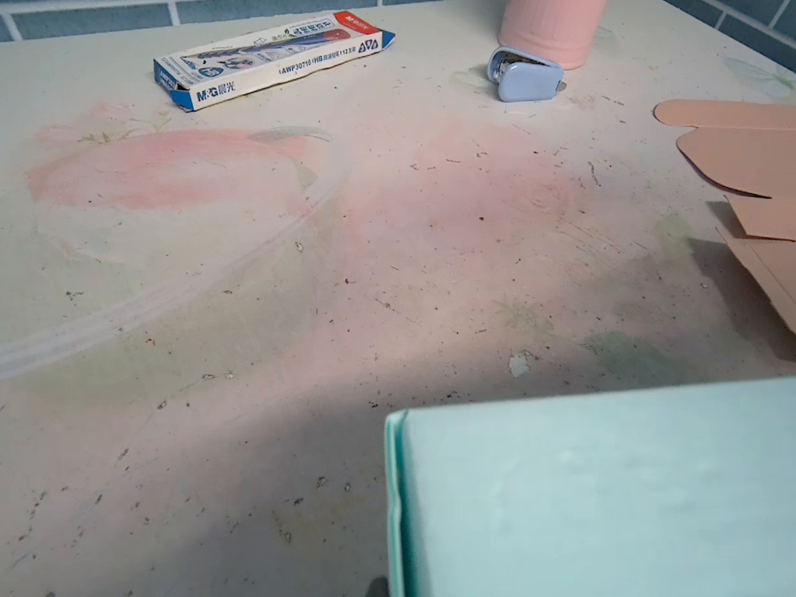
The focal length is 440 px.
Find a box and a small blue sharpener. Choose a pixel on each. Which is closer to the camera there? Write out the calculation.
Box: pixel (233, 67), depth ≈ 32.7 cm
Small blue sharpener: pixel (524, 75), depth ≈ 36.7 cm
Depths: 32.7 < 36.7
Answer: box
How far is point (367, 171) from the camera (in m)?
0.302
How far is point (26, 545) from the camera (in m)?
0.157
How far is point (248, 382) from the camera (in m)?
0.202
